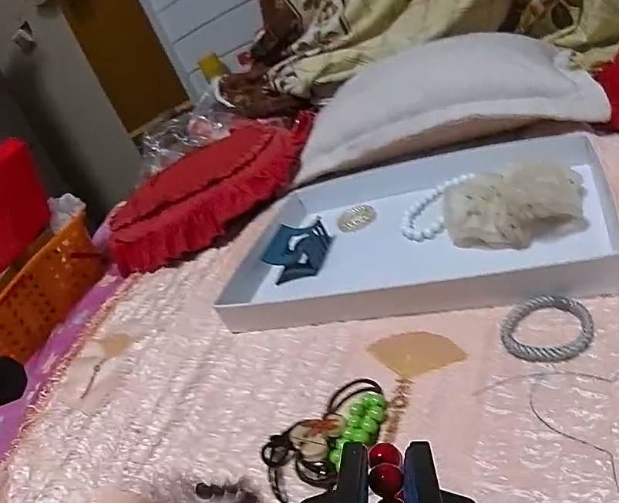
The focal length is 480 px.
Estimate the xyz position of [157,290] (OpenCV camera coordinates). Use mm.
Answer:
(-203, 46, 610)

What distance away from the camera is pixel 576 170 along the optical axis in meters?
0.41

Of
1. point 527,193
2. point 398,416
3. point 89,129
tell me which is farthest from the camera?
point 89,129

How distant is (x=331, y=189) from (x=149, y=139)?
2.346 ft

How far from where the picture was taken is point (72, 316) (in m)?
0.71

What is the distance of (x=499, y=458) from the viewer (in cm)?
21.3

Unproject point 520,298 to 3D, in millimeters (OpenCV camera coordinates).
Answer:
(142, 29, 298)

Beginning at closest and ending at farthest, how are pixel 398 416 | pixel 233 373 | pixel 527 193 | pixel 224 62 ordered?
pixel 398 416
pixel 527 193
pixel 233 373
pixel 224 62

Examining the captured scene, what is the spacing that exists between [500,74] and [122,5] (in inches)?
54.32

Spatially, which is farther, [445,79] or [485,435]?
[445,79]

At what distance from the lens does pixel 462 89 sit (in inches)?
20.14

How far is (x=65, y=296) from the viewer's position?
2.464 feet

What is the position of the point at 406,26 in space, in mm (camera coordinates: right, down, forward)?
(197, -514, 971)

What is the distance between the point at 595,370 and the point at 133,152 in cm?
179.2

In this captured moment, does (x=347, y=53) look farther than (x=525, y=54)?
Yes

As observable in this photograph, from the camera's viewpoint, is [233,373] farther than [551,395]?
Yes

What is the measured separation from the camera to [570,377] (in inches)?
9.19

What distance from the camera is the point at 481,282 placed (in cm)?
30.0

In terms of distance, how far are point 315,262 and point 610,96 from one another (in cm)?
41.4

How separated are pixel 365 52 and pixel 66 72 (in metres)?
1.28

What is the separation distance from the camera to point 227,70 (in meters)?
1.41

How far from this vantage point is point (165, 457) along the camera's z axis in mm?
330

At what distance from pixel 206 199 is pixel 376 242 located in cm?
26.5
